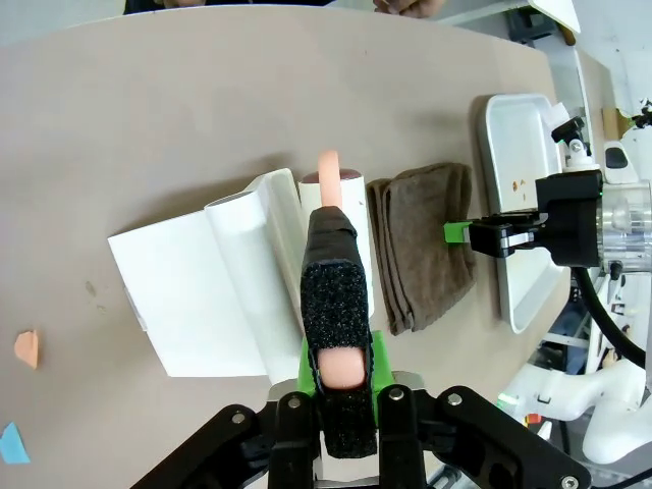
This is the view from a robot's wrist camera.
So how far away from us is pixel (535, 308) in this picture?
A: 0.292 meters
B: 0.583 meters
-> B
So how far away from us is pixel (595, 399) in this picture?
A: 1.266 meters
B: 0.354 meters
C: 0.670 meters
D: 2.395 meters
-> C
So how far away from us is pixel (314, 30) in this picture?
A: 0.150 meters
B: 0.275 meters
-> B
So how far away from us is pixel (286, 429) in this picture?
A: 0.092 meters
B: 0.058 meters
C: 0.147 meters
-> A
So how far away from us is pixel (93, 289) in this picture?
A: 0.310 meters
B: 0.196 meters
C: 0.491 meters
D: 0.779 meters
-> B
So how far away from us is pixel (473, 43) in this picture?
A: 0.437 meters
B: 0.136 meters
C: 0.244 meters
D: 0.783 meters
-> A
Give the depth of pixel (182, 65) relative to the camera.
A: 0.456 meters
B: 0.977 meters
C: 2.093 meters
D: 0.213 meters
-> D
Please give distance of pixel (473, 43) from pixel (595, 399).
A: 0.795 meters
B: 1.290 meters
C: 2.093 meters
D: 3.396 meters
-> A
